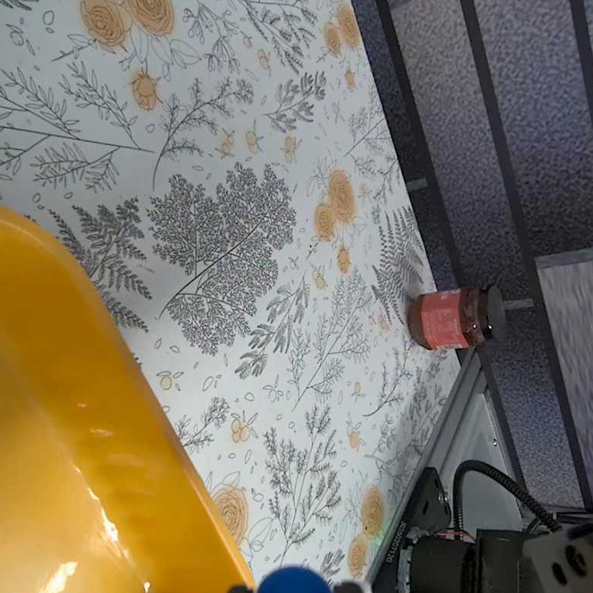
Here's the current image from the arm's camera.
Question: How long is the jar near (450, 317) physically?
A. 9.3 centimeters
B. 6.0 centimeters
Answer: A

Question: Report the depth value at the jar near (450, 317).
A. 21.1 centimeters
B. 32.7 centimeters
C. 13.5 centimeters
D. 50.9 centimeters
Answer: D

